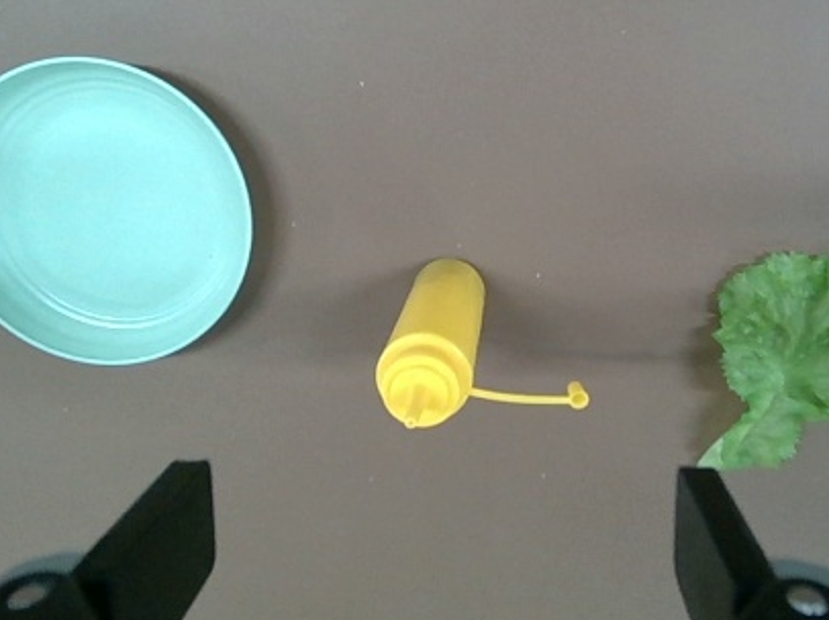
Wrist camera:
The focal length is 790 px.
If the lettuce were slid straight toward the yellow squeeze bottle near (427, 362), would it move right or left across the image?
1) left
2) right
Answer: 1)
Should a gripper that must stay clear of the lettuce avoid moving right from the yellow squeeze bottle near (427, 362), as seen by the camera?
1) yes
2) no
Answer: 1)
